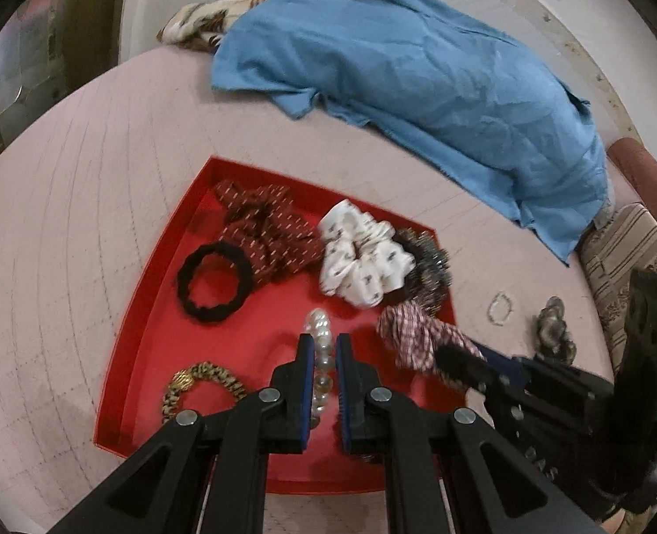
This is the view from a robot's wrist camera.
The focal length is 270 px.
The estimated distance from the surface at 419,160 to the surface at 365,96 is 15 centimetres.
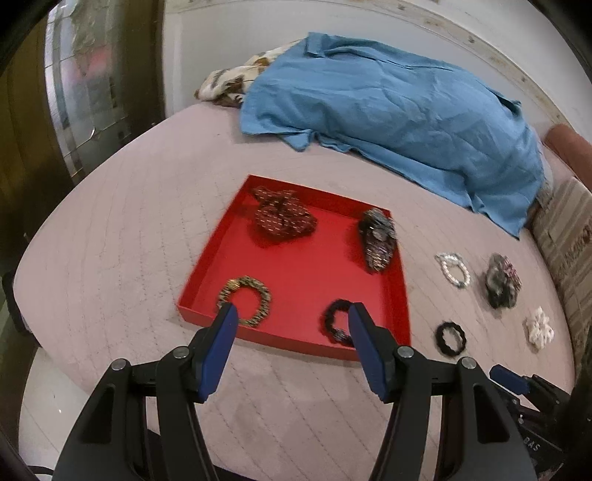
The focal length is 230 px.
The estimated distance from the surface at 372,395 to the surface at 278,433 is 10 centimetres.
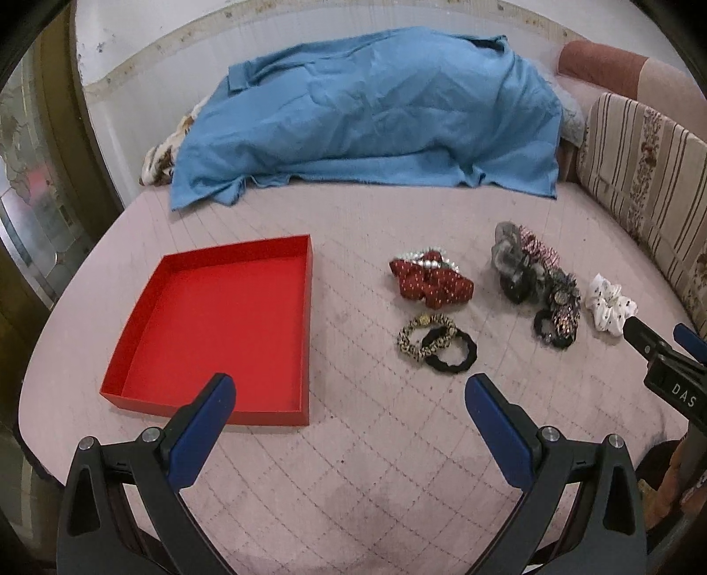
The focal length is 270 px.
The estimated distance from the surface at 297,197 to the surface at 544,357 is 49 centimetres.
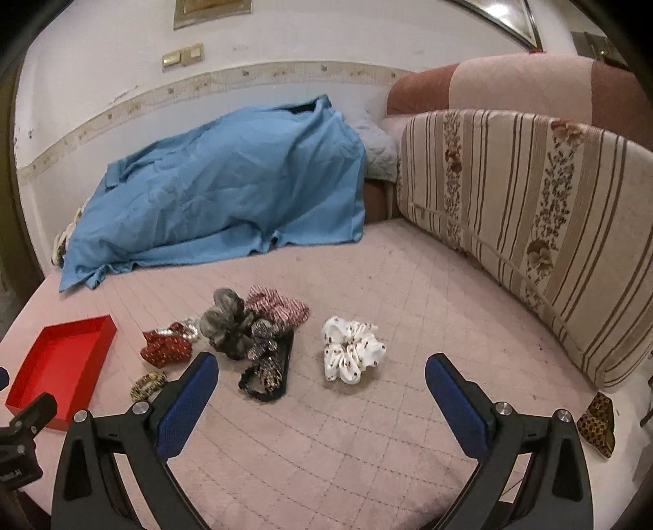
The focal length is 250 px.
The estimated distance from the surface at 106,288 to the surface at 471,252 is 90 centimetres.
